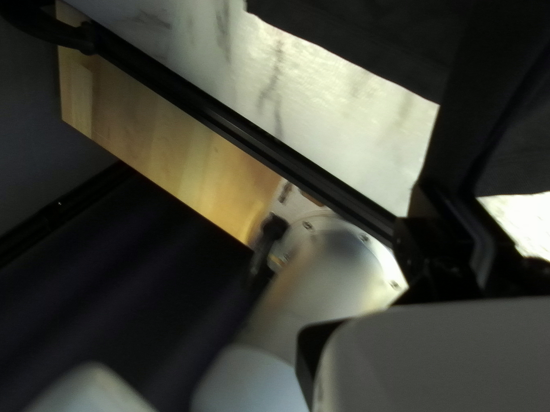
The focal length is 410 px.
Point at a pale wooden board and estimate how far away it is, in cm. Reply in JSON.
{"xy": [119, 113], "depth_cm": 46.7}
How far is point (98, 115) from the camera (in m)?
0.485
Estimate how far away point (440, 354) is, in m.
0.068
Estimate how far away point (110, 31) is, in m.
0.393
